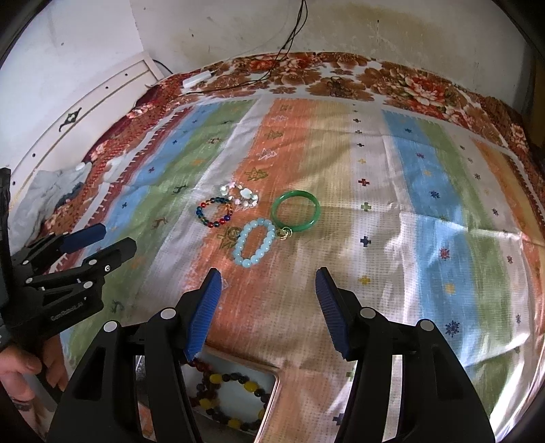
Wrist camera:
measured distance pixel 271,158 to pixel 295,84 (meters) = 0.432
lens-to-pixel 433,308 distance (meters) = 0.192
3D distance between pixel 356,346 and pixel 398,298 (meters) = 0.193
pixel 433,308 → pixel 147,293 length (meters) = 0.389
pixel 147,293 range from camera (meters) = 0.250
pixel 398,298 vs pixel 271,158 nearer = pixel 398,298
